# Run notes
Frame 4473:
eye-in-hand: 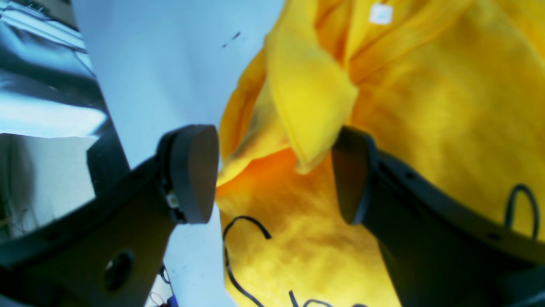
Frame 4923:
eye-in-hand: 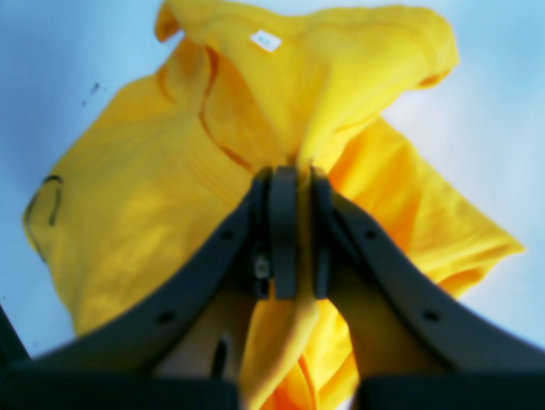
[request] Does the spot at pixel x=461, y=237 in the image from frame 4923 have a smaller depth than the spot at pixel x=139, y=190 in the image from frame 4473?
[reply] no
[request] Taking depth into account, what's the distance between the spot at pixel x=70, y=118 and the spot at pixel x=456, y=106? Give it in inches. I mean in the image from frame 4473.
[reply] 42.2 inches
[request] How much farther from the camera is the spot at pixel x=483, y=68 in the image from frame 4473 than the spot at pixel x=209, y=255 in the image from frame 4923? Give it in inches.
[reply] 2.1 inches
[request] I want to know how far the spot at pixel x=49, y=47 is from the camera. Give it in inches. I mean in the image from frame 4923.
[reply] 11.5 inches
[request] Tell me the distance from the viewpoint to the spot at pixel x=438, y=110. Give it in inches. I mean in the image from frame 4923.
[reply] 6.1 inches
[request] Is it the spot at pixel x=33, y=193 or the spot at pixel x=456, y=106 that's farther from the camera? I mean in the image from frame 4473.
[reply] the spot at pixel x=33, y=193
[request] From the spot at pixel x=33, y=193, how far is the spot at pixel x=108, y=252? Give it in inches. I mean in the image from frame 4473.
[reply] 114.2 inches
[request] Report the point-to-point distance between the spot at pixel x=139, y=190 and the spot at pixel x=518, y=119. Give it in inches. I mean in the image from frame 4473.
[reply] 7.4 inches
